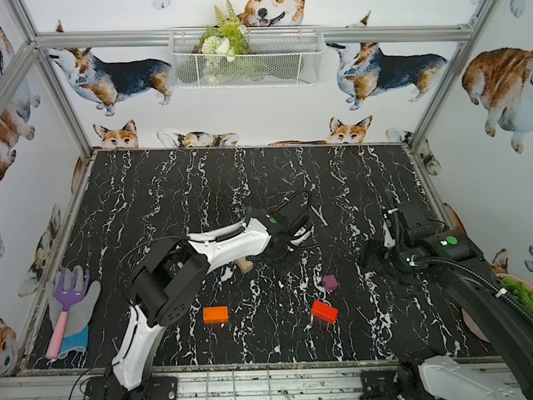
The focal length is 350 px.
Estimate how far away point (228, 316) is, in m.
0.863
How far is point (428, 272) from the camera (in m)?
0.556
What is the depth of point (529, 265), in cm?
81.2
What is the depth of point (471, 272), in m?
0.486
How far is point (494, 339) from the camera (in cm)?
47.1
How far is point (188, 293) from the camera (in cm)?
51.6
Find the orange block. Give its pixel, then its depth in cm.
(212, 315), 85.1 cm
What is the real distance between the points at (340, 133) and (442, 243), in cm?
76.2
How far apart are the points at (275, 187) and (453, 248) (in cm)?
63.1
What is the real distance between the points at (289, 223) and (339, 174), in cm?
49.0
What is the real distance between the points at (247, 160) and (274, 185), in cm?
14.0
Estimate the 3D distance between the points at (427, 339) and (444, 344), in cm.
3.8
